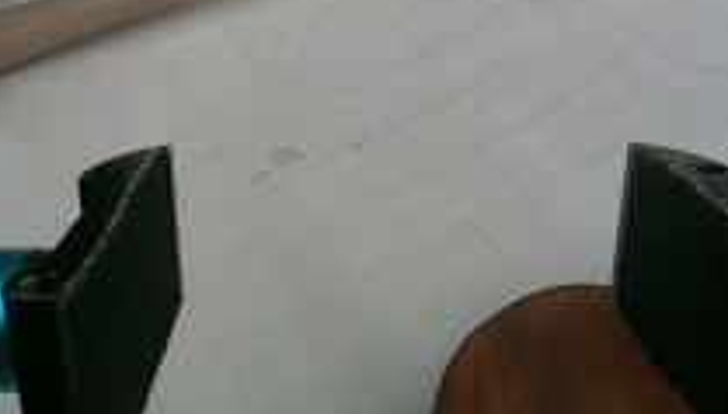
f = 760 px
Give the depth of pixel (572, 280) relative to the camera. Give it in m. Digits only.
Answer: 0.182
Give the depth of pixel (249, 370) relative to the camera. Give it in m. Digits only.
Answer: 0.175
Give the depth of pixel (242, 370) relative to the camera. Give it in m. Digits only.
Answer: 0.176
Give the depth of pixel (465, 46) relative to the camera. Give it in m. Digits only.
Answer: 0.233
